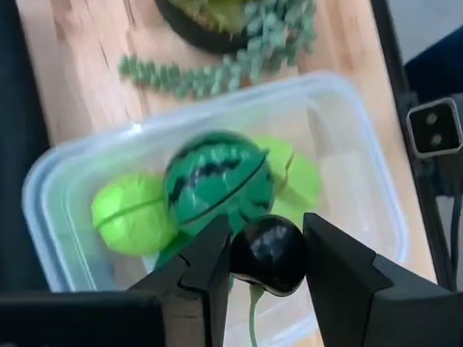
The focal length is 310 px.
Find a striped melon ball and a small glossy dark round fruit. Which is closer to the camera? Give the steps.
Striped melon ball: pixel (218, 179), depth ≈ 15.1 cm
Small glossy dark round fruit: pixel (267, 246), depth ≈ 9.1 cm
Depths: 9.1 < 15.1
Closer to the camera: small glossy dark round fruit
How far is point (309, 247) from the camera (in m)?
0.093
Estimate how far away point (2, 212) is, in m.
0.181
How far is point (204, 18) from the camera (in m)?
0.181
